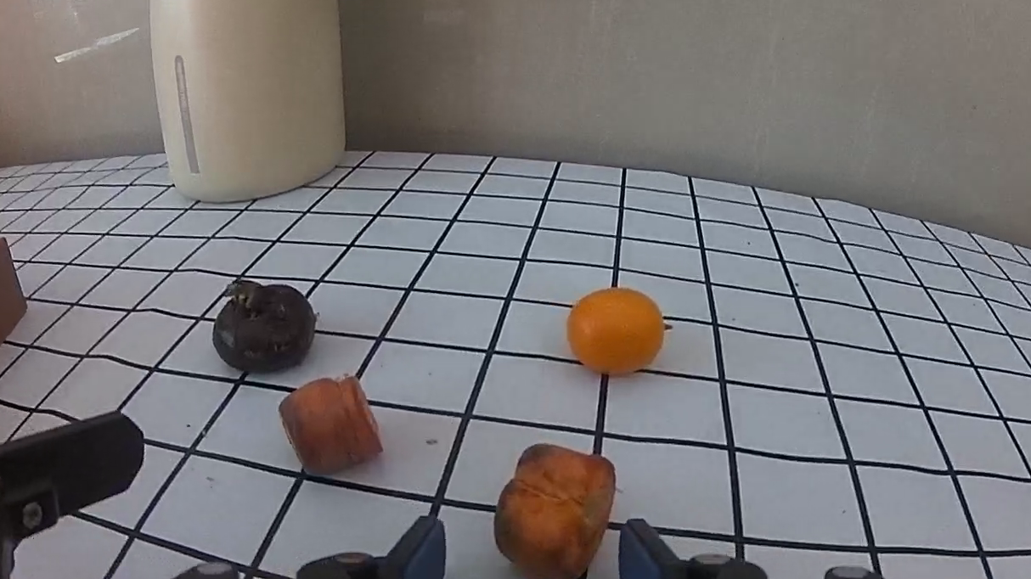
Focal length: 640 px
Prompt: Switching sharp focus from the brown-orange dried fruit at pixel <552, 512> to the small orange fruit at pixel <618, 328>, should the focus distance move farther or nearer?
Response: farther

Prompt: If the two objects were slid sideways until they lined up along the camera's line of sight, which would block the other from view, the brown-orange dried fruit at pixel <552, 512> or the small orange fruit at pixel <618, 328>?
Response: the brown-orange dried fruit

